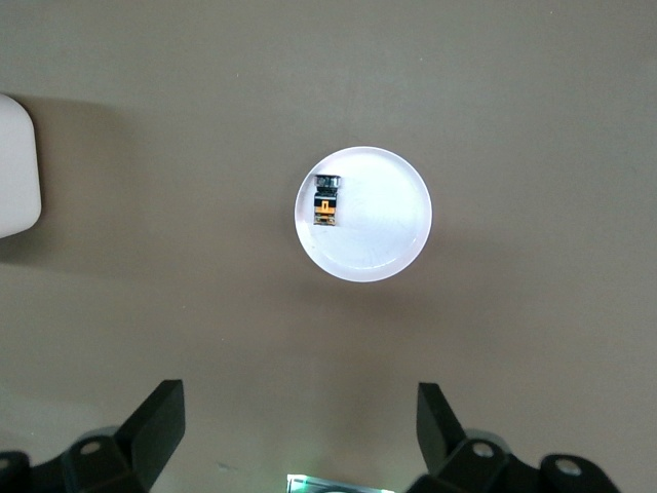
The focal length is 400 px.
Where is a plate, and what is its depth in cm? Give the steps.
Location: (380, 233)
Opposite edges: (295, 214), (431, 214)
Size in pixels = 431 - 295 = 136 px
Real size ≈ 18.4 cm
Depth = focal length · real size / size in pixels = 400 · 18.4 / 136 = 54.1 cm
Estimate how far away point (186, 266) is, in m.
0.60
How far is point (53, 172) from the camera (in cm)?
58.6
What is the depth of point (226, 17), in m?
0.51
